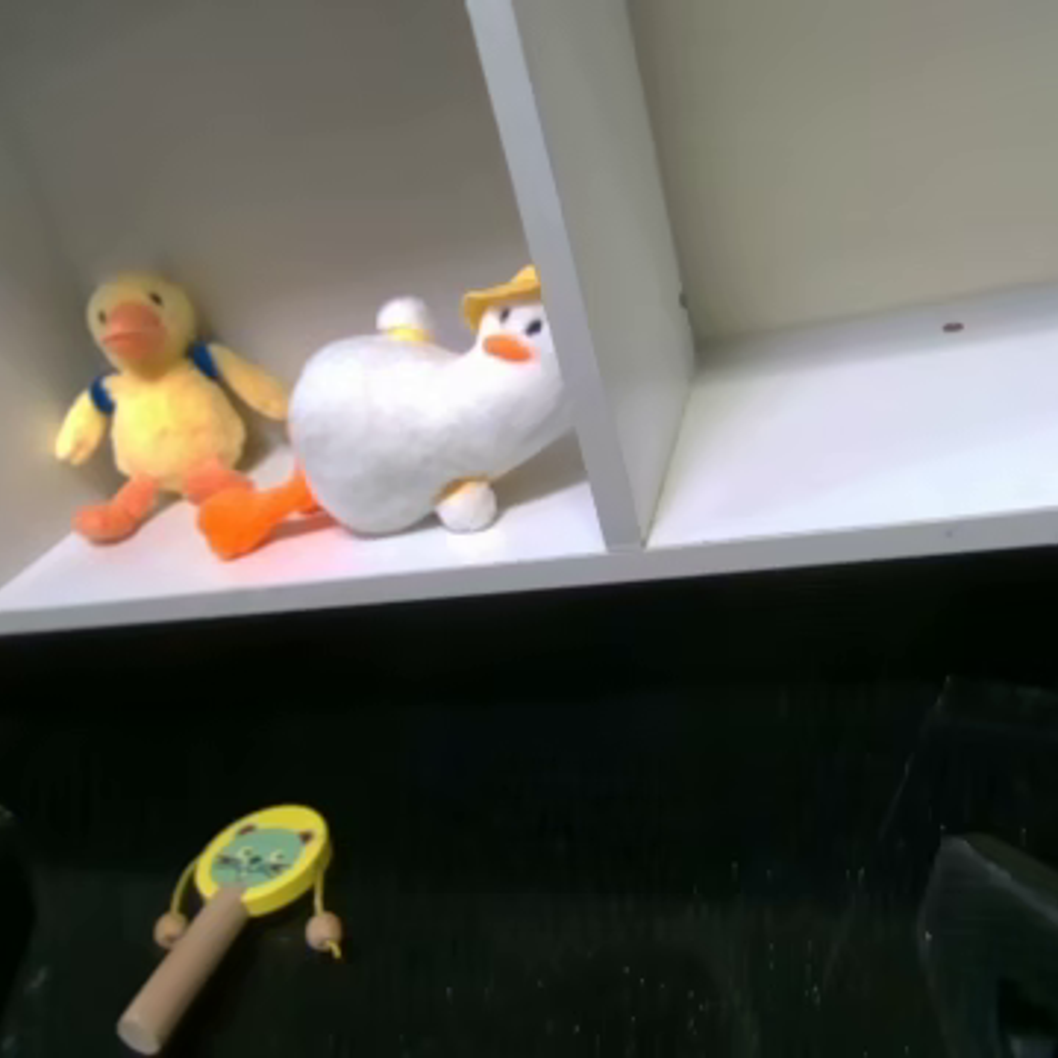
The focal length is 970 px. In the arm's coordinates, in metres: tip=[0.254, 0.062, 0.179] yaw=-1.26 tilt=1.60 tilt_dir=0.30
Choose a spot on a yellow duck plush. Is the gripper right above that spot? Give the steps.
Yellow duck plush: at (177, 436)
Where the gripper would land: below the image
Error right in the image ≈ -0.177 m
Error up in the image ≈ 0.364 m
Image right, in the arm's axes = (cos(yaw), sin(yaw)) = (cos(-1.26), sin(-1.26)) = (0.306, -0.952)
Image up, in the arm's axes = (-sin(yaw), cos(yaw)) = (0.952, 0.306)
Move = error right · image right + error up · image up = -0.177 · (0.306, -0.952) + 0.364 · (0.952, 0.306) = (0.292, 0.280) m
New position = tip + move = (0.254, 0.062) + (0.292, 0.280) = (0.546, 0.342) m
Length of the move = √(0.292² + 0.280²) = 0.405 m
Lined up (within 0.02 m)? 0.405 ≥ 0.02, so no
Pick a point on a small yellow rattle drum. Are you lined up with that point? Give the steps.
Small yellow rattle drum: at (263, 865)
Where the gripper would land: below the image
Error right in the image ≈ -0.132 m
Error up in the image ≈ 0.177 m
Image right, in the arm's axes = (cos(yaw), sin(yaw)) = (cos(-1.26), sin(-1.26)) = (0.306, -0.952)
Image up, in the arm's axes = (-sin(yaw), cos(yaw)) = (0.952, 0.306)
Move = error right · image right + error up · image up = -0.132 · (0.306, -0.952) + 0.177 · (0.952, 0.306) = (0.128, 0.180) m
New position = tip + move = (0.254, 0.062) + (0.128, 0.180) = (0.382, 0.242) m
Length of the move = √(0.128² + 0.180²) = 0.221 m
Lined up (within 0.02 m)? 0.221 ≥ 0.02, so no
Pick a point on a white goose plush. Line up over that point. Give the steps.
White goose plush: at (418, 415)
Where the gripper would land: below the image
Error right in the image ≈ -0.041 m
Error up in the image ≈ 0.257 m
Image right, in the arm's axes = (cos(yaw), sin(yaw)) = (cos(-1.26), sin(-1.26)) = (0.306, -0.952)
Image up, in the arm's axes = (-sin(yaw), cos(yaw)) = (0.952, 0.306)
Move = error right · image right + error up · image up = -0.041 · (0.306, -0.952) + 0.257 · (0.952, 0.306) = (0.232, 0.118) m
New position = tip + move = (0.254, 0.062) + (0.232, 0.118) = (0.486, 0.180) m
Length of the move = √(0.232² + 0.118²) = 0.260 m
Already lined up (within 0.02 m)? 0.260 ≥ 0.02, so no
